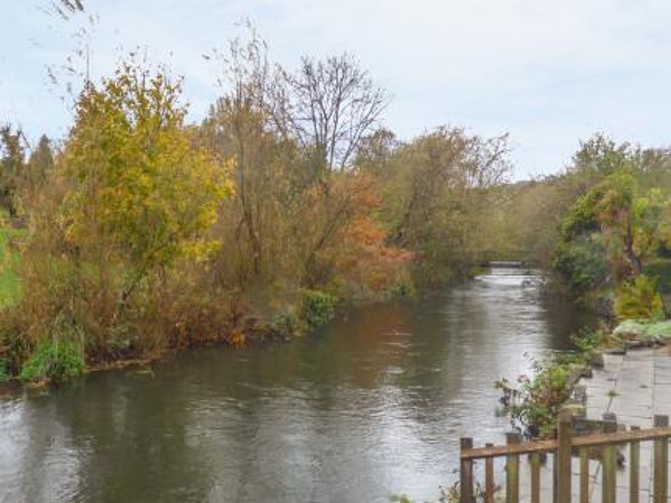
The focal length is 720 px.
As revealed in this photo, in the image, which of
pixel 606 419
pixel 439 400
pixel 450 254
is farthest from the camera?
pixel 450 254

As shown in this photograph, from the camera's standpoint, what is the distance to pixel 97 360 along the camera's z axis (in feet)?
59.4

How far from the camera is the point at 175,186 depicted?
19.4m

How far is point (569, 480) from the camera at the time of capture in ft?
21.0

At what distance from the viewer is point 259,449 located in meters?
11.7

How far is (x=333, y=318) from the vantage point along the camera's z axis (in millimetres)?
29537

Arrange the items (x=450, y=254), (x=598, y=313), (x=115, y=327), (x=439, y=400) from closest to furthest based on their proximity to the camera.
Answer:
(x=439, y=400), (x=115, y=327), (x=598, y=313), (x=450, y=254)

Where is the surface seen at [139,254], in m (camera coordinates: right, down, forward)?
(-5.40, 0.09, 19.53)

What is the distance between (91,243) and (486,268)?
48276mm

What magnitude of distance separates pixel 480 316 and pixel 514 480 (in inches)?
960

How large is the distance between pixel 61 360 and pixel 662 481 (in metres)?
13.9

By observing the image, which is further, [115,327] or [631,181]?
[631,181]

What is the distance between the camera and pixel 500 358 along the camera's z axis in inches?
793

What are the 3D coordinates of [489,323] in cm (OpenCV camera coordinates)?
(588, 276, 2844)

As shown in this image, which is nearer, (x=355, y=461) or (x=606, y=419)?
(x=606, y=419)

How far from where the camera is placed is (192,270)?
21507 millimetres

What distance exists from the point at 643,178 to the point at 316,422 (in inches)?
1319

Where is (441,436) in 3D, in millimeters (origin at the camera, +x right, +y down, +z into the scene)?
(1763, 3116, 12331)

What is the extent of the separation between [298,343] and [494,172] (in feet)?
98.1

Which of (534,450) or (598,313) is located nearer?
(534,450)

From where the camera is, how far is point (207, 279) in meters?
22.8

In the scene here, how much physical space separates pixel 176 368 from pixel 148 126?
6.45 meters

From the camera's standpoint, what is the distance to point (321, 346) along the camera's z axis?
22.6m
